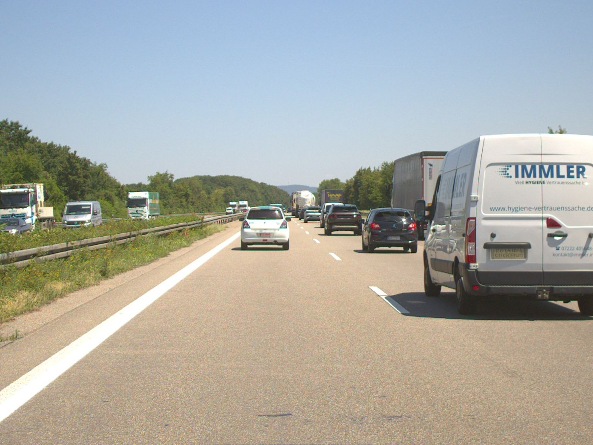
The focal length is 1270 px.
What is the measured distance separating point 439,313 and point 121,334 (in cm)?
489

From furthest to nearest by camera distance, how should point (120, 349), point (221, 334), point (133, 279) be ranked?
point (133, 279) > point (221, 334) > point (120, 349)

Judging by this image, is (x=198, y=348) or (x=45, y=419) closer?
(x=45, y=419)

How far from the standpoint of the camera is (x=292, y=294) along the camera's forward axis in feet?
67.5

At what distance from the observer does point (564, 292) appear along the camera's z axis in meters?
15.6

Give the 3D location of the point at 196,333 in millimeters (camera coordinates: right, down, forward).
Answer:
(-1152, 1266, 14632)

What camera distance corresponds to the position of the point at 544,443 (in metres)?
8.07

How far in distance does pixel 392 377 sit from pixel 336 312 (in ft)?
22.0

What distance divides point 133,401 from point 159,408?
0.52 meters

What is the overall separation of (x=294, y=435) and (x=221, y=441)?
485 mm

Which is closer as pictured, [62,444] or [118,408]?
[62,444]

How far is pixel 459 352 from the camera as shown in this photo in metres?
12.9

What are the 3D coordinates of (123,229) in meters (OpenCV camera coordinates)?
(-4.73, 0.18, 34.70)

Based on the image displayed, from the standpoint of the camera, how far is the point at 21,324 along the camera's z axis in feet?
52.6

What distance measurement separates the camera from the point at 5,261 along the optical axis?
20.4m

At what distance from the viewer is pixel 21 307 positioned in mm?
17075

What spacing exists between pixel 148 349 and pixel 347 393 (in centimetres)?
368

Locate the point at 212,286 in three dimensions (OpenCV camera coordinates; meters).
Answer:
(-1.48, 1.14, 22.55)

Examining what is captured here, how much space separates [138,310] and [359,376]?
717 cm

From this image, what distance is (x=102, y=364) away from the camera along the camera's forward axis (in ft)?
39.1

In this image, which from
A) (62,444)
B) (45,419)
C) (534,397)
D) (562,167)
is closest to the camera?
(62,444)

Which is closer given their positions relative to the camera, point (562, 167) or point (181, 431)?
point (181, 431)

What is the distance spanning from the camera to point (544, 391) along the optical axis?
33.8 feet
